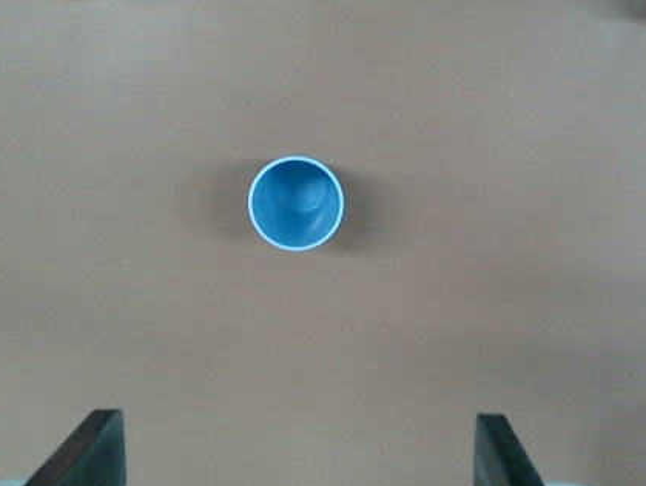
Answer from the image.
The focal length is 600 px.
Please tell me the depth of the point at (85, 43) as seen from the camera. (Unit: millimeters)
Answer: 577 millimeters.
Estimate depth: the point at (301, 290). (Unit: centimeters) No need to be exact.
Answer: 62 centimeters.
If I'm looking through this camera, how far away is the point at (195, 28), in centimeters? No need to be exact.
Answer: 57 centimeters.
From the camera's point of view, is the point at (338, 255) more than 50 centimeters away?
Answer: Yes.
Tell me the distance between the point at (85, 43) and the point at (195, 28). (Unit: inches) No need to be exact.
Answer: 4 inches.
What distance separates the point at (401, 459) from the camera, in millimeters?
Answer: 662 millimeters.
